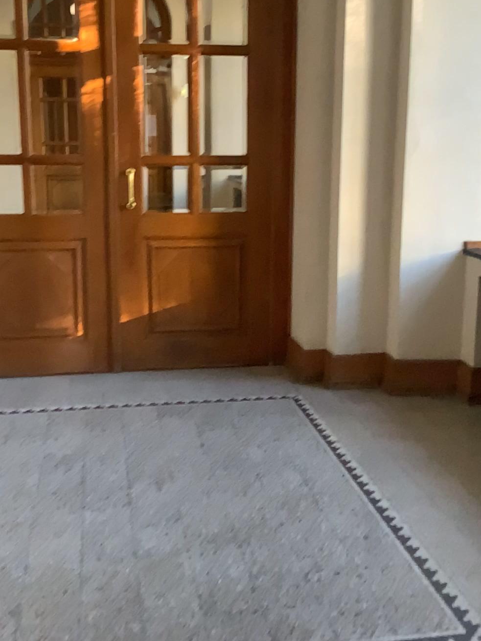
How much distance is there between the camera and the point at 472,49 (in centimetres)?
443

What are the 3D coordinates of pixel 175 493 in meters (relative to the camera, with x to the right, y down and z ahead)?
(-0.29, 0.76, 3.53)

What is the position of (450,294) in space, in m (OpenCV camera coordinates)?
(1.27, -0.16, 4.77)

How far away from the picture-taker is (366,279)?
4879 mm

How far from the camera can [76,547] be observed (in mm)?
3053

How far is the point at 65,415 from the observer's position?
444cm

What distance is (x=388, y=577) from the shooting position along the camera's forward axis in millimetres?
2907

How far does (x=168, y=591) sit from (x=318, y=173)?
2835 millimetres

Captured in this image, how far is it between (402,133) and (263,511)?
2.43 meters

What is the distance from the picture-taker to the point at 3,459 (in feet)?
12.5

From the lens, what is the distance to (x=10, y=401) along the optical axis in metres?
4.65

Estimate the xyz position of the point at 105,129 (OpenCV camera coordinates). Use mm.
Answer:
(-856, -1210, 4866)

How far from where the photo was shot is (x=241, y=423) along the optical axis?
4.38 meters

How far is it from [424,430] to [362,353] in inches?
30.8

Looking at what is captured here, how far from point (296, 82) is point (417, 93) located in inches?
31.0

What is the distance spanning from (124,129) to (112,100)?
0.20m

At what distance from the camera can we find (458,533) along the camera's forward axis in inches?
127
